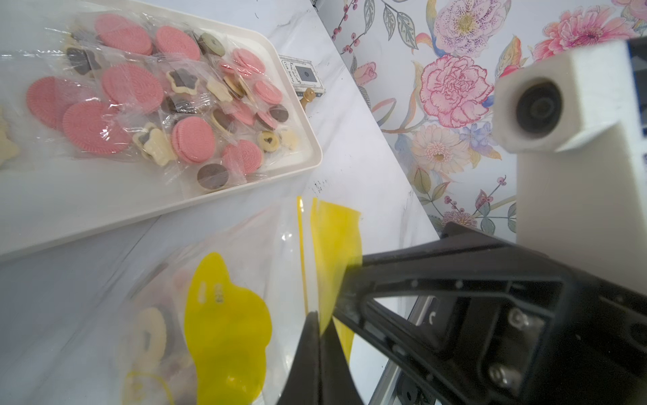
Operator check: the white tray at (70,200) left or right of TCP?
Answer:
Left
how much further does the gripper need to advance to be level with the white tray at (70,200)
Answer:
Around 94 mm
